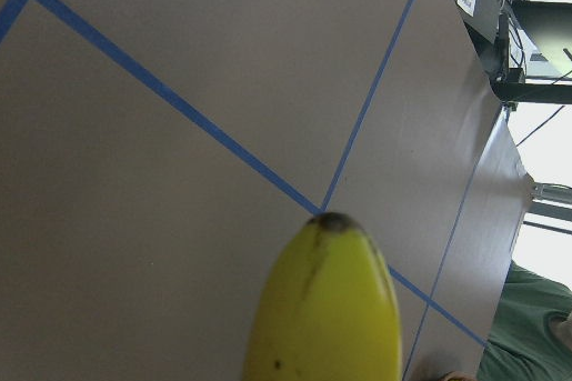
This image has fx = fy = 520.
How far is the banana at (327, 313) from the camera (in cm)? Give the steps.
Physical size ≈ 3.5 cm
Endpoints: (256, 313), (398, 313)
Size in the image = 398 - 256 = 142 px
Depth = focal length × physical size / size in the image = 520 × 3.5 / 142 = 12.8 cm
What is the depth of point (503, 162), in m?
1.058
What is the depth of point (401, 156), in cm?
72.7
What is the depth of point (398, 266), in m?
0.771
